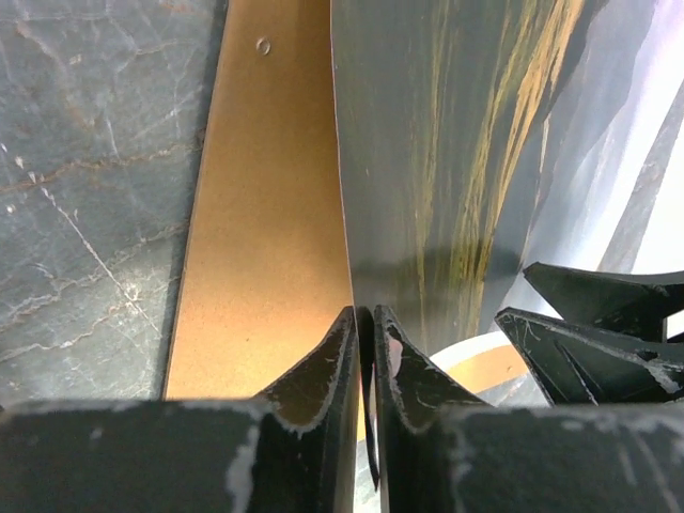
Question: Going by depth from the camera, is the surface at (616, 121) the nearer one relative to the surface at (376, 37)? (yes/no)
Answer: no

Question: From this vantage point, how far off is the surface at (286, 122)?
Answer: around 16 cm

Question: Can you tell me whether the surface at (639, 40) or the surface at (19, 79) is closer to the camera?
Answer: the surface at (19, 79)

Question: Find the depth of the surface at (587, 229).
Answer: around 38 cm

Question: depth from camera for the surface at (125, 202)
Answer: around 14 cm

